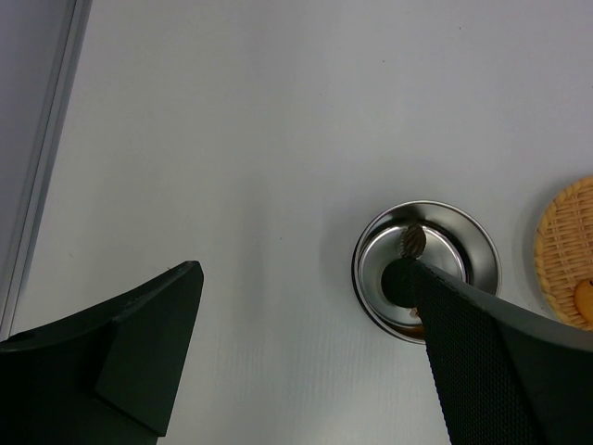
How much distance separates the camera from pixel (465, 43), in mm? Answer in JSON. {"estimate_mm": 410}
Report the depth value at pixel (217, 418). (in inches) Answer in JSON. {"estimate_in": 13.2}
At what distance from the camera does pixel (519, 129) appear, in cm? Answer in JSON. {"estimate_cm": 38.0}
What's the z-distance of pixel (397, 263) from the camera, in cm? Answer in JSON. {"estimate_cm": 33.6}
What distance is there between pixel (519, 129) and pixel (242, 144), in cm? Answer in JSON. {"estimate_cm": 29.7}
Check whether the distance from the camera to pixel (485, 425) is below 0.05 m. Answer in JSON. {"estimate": false}
